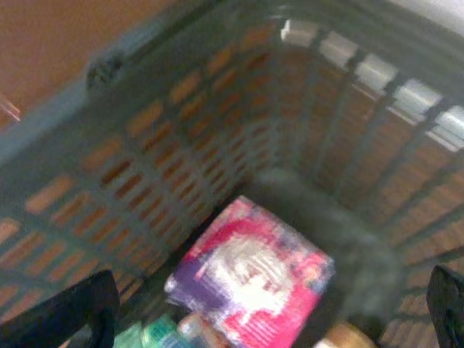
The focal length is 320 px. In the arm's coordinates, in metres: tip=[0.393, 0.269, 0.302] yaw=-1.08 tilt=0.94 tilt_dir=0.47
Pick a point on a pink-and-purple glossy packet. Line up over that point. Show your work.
Pink-and-purple glossy packet: pixel (255, 275)
Going straight down, the gripper lands at: (266, 321)
Gap right in the image ≈ -0.012 m
Gap up in the image ≈ 0.041 m
Image right, in the arm's axes = (cos(yaw), sin(yaw)) = (cos(-1.08), sin(-1.08)) = (0.471, -0.882)
Image up, in the arm's axes = (-sin(yaw), cos(yaw)) = (0.882, 0.471)
Move = gap right × image right + gap up × image up = -0.012 × (0.471, -0.882) + 0.041 × (0.882, 0.471) = (0.031, 0.030) m
New position = tip + move = (0.393, 0.269) + (0.031, 0.030) = (0.424, 0.299) m
Length of the move = √(0.031² + 0.030²) = 0.043 m
Lined up to begin with (within 0.02 m)? 0.043 ≥ 0.02, so no
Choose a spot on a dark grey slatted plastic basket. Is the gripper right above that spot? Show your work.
Dark grey slatted plastic basket: pixel (371, 106)
Going straight down, the gripper lands at: (266, 321)
Gap right in the image ≈ 0.080 m
Gap up in the image ≈ 0.154 m
Image right, in the arm's axes = (cos(yaw), sin(yaw)) = (cos(-1.08), sin(-1.08)) = (0.471, -0.882)
Image up, in the arm's axes = (-sin(yaw), cos(yaw)) = (0.882, 0.471)
Move = gap right × image right + gap up × image up = 0.080 × (0.471, -0.882) + 0.154 × (0.882, 0.471) = (0.174, 0.002) m
New position = tip + move = (0.393, 0.269) + (0.174, 0.002) = (0.567, 0.271) m
Length of the move = √(0.174² + 0.002²) = 0.174 m
Lined up (within 0.02 m)? 0.174 ≥ 0.02, so no
